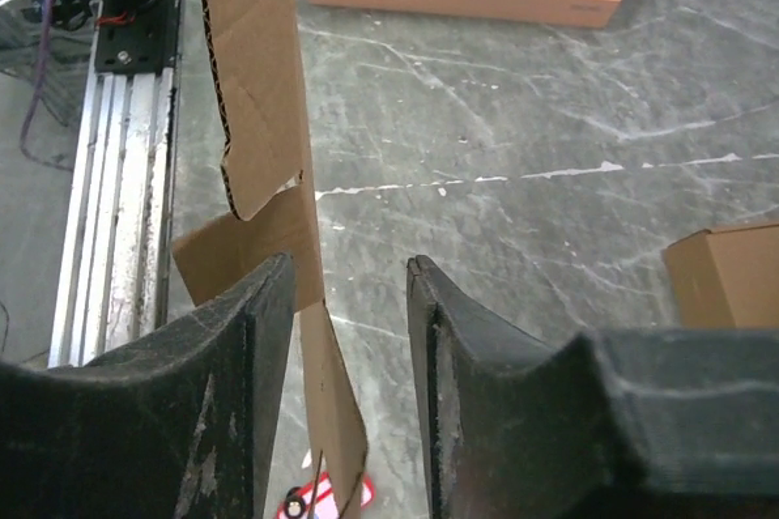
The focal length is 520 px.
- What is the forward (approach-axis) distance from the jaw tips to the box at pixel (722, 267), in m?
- That'd be 0.130 metres.
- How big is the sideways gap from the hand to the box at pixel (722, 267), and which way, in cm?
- Approximately 27.5 centimetres to the right.
